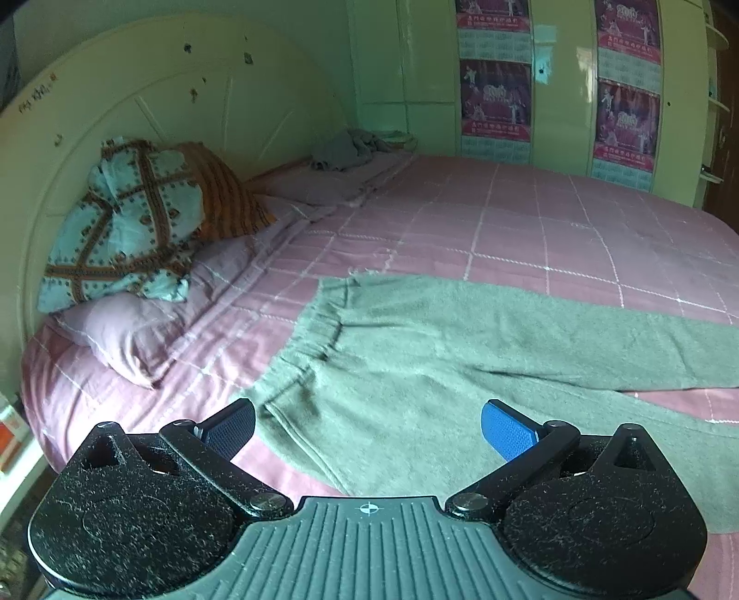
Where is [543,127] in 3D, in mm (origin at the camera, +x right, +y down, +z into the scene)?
(916, -1024, 1447)

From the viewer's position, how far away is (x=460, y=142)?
1677mm

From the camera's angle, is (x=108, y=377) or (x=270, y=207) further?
(x=270, y=207)

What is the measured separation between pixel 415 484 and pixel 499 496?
0.884 feet

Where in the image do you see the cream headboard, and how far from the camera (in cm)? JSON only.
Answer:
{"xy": [162, 93], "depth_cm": 65.0}

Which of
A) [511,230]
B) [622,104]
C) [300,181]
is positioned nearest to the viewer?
[511,230]

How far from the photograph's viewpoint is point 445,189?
98.1 cm

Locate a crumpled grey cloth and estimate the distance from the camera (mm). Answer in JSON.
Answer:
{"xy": [347, 148], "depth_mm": 1191}

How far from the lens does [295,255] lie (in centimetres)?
72.9

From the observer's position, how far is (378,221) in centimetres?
80.7

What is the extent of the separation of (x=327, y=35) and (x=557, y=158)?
1345mm

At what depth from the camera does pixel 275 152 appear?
1160mm

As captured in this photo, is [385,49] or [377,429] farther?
[385,49]

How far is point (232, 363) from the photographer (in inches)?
18.90

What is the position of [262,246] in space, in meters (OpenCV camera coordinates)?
(-0.241, -0.171, 0.745)

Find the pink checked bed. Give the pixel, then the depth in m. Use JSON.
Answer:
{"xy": [508, 222], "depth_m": 0.765}

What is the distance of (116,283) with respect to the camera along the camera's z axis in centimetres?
53.1

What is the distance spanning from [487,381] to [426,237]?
0.408 meters

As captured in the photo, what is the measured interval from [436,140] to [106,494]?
201.2cm

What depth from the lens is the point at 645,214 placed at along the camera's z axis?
812 millimetres
